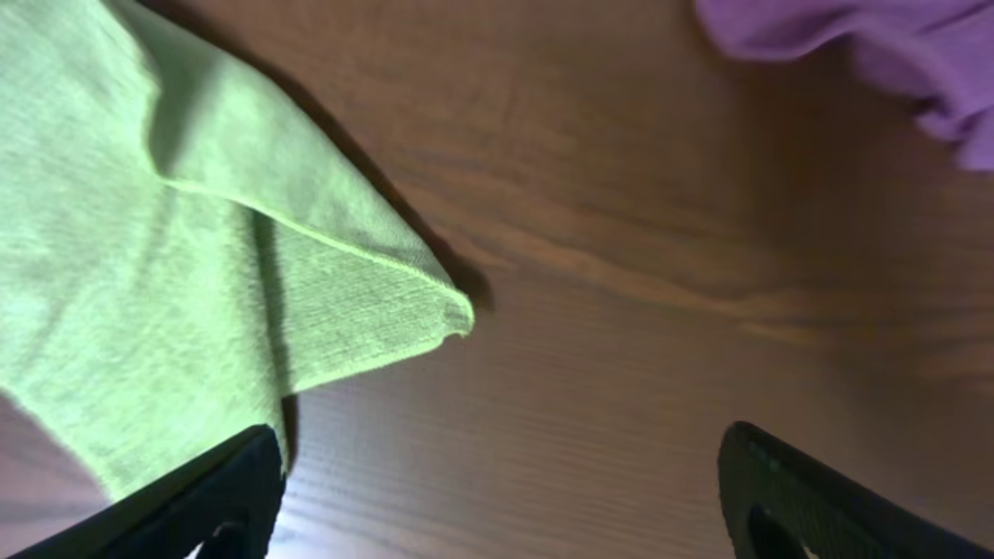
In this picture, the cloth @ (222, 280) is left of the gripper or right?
Left
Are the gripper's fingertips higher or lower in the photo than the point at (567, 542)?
Higher
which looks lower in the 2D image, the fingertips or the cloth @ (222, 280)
The fingertips
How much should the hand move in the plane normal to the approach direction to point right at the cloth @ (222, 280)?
Left: 14.9 cm / down: 4.5 cm
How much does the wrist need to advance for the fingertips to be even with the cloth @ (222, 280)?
17.7 cm
